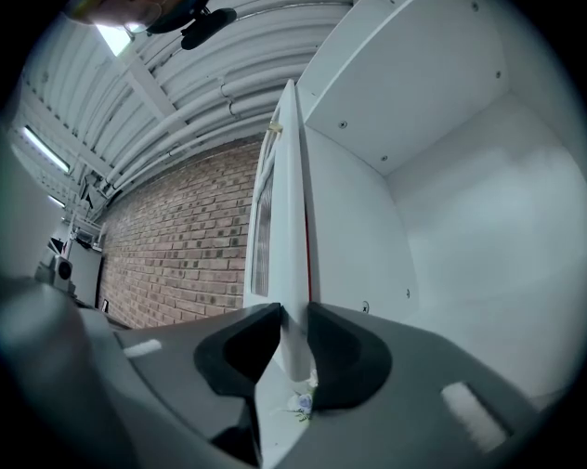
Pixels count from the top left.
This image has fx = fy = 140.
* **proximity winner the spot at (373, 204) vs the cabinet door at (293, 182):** the cabinet door at (293, 182)
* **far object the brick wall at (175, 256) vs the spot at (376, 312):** the brick wall at (175, 256)
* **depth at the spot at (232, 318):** 0.08 m
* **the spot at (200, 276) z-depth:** 0.65 m
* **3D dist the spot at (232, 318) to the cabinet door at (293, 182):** 0.12 m
